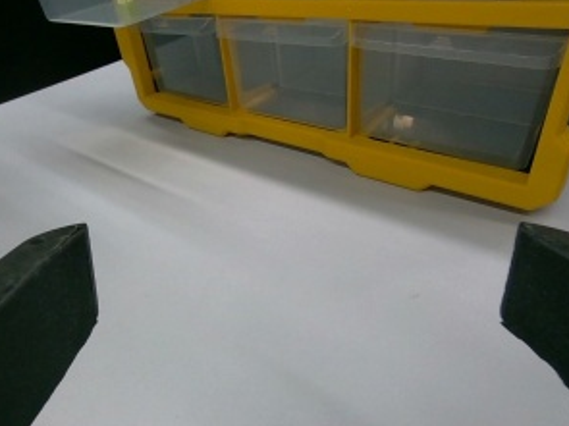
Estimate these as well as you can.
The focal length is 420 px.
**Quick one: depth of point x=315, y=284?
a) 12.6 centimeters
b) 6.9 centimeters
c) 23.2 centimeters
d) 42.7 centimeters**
c) 23.2 centimeters

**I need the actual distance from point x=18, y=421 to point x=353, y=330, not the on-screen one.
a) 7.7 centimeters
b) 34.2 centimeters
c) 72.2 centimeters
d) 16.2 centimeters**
d) 16.2 centimeters

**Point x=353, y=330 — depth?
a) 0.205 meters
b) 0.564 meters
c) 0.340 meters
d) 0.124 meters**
a) 0.205 meters

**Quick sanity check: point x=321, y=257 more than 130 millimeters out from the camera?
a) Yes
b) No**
a) Yes

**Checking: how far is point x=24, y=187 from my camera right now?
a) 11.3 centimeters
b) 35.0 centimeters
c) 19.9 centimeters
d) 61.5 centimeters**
b) 35.0 centimeters

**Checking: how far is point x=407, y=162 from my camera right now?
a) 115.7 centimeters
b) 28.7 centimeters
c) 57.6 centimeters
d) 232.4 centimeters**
b) 28.7 centimeters

